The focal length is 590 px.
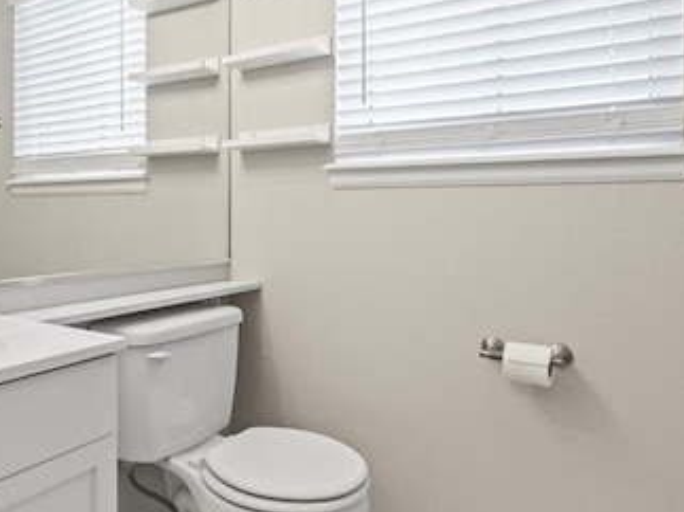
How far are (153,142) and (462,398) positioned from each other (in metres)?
1.23

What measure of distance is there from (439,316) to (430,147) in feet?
1.60

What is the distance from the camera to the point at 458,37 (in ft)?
5.45

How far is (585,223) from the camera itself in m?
1.54

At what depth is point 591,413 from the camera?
5.18ft

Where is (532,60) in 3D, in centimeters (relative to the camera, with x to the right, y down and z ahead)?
(49, -52, 157)

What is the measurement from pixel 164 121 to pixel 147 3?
38 centimetres

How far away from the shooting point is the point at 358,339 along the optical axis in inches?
73.7

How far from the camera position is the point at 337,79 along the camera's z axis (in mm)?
1839

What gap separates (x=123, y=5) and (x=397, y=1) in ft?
2.75

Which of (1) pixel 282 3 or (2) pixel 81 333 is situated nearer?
(2) pixel 81 333

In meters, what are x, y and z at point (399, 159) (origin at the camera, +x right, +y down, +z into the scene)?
(0.16, -0.29, 1.73)

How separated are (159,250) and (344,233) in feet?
1.96

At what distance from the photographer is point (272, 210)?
1.99 m

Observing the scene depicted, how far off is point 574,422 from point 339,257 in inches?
30.7

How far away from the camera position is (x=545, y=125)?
1561 mm

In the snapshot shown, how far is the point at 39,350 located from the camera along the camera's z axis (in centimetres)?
101

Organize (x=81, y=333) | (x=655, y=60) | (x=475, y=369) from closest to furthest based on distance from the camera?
(x=81, y=333) → (x=655, y=60) → (x=475, y=369)

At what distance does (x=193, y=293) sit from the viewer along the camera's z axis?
1.76 m

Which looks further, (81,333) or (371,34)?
(371,34)

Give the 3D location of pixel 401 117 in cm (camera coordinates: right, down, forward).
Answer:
(17, -42, 176)

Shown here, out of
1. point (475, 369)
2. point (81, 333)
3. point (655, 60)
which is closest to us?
point (81, 333)
